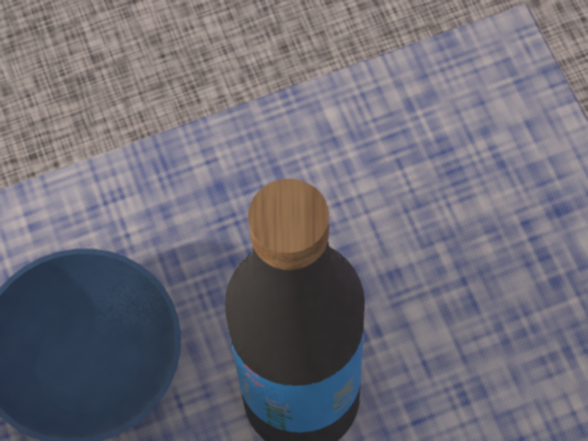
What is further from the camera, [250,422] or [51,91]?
[51,91]

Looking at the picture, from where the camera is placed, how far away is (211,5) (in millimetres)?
1832

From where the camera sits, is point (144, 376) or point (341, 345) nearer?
point (341, 345)

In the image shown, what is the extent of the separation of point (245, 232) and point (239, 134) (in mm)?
59

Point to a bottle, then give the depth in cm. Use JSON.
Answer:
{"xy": [296, 320], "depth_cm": 59.4}

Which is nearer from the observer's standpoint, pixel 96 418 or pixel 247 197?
pixel 96 418

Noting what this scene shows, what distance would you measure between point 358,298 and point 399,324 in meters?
0.15

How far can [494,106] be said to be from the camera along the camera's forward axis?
2.690 feet

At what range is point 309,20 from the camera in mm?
1819

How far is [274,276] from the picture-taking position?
1.851 feet

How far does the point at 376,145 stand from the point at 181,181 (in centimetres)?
10.9

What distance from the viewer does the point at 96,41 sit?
1.81m

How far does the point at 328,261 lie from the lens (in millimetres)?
576

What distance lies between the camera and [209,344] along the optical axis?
2.521ft

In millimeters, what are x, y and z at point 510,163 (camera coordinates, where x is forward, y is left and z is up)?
(805, -118, 31)

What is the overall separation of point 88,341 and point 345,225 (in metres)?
0.15

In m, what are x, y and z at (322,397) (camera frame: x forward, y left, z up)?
(0.661, -0.013, -0.079)

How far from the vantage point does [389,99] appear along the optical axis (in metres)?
0.82
